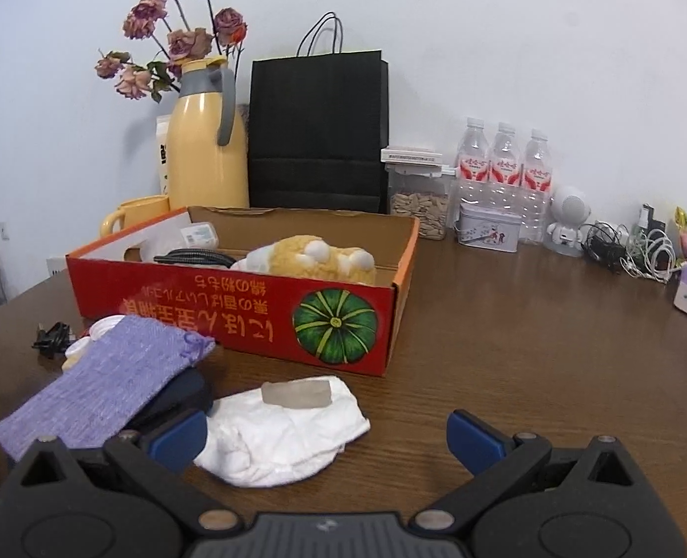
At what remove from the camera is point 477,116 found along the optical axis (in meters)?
0.637

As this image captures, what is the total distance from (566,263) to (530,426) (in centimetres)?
46.5

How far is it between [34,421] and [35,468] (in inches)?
5.47

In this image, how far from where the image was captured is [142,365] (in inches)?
7.51

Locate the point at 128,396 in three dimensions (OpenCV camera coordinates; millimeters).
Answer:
(-116, 60, 166)

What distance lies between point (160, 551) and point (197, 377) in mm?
172

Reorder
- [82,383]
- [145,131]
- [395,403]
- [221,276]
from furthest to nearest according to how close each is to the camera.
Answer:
[145,131]
[221,276]
[395,403]
[82,383]

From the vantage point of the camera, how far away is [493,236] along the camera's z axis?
581mm

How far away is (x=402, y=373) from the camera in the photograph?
0.864 ft

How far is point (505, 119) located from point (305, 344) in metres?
0.622

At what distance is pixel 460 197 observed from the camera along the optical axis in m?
0.654

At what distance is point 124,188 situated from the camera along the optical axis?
2.906 ft

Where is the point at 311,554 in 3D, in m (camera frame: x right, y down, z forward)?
(-0.004, 0.040, 0.043)

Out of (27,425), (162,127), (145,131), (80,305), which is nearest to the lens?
(27,425)

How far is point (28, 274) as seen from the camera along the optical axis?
114.2cm

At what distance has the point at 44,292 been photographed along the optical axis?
39.8cm

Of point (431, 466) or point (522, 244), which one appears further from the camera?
point (522, 244)

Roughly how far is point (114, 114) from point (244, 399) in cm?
99.2

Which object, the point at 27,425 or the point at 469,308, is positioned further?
the point at 469,308

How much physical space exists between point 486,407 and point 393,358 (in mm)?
83

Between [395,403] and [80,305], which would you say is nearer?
[395,403]

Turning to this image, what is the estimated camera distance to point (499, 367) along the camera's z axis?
0.272 m

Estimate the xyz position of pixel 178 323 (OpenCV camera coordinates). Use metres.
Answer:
(-0.137, 0.034, 0.284)
